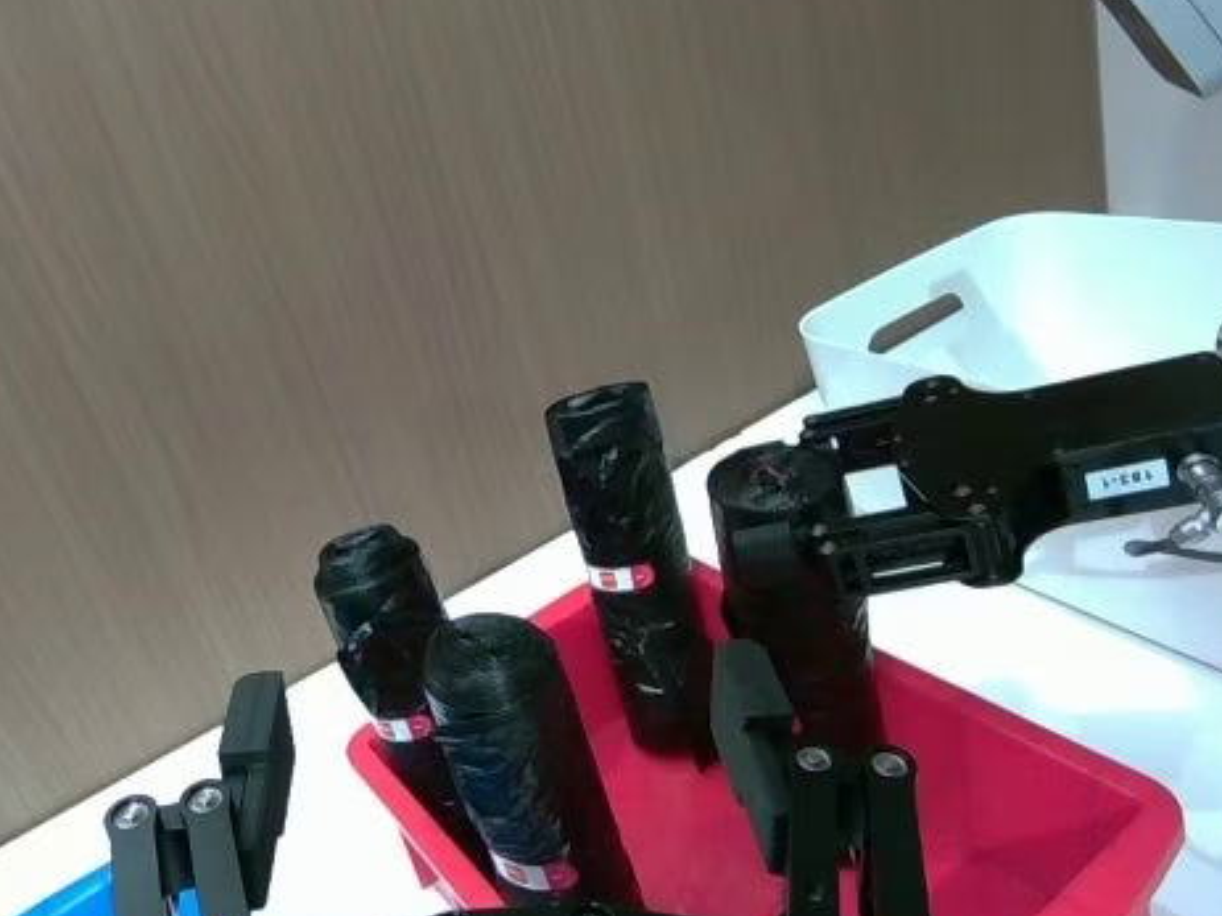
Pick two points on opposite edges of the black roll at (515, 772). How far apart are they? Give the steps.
True span ≈ 4.1 cm
Opposite edges: (461, 791), (588, 747)
Apparent span = √((588 - 461)² + (791 - 747)²) = 134 px
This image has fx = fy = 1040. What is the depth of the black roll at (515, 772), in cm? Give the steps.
Distance from the camera = focal length · true span / apparent span = 1040 · 4.1 / 134 = 31.8 cm
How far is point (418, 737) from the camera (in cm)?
39.3
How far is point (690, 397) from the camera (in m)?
0.700
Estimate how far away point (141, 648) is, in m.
0.561
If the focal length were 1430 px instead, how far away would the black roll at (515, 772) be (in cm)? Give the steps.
Distance from the camera = focal length · true span / apparent span = 1430 · 4.1 / 134 = 43.8 cm
